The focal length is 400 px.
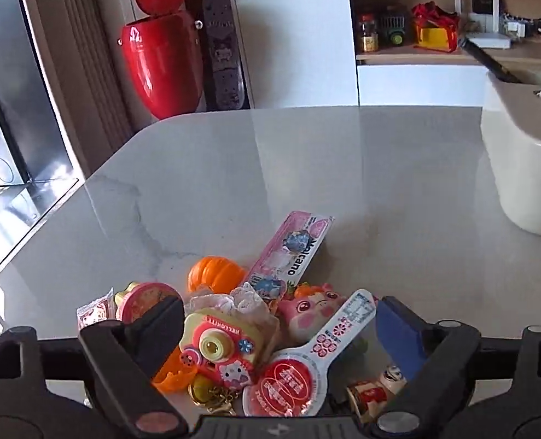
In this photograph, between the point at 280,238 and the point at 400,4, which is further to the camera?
the point at 400,4

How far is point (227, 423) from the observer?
5.7cm

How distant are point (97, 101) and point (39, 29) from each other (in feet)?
1.276

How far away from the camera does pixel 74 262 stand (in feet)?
1.376

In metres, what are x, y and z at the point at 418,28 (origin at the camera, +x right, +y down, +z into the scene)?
(0.581, -0.748, 1.414)

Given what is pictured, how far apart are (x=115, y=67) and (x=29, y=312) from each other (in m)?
1.412

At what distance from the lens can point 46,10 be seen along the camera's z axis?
1134 millimetres

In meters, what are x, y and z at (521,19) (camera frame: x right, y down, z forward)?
(1.092, -0.862, 1.385)

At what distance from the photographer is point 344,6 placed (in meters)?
1.322

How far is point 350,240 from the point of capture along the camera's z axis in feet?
1.251

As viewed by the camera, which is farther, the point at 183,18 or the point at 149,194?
the point at 183,18

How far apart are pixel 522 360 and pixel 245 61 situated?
64.53 inches

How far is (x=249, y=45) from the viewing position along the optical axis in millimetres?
1511

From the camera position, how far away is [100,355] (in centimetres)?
7.7

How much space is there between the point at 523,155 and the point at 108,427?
1.206ft

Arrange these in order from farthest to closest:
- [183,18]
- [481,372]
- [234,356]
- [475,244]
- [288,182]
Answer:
[183,18], [288,182], [475,244], [234,356], [481,372]

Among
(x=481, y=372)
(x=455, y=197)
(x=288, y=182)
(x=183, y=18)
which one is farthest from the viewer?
(x=183, y=18)

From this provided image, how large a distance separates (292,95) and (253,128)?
1.037 m

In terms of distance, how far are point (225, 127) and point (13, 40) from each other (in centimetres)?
116.3

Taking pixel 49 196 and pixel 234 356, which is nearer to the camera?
pixel 234 356

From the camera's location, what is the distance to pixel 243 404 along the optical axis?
248 mm

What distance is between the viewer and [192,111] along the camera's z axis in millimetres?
1390

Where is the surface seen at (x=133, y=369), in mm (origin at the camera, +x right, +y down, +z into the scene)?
(-27, 30, 74)
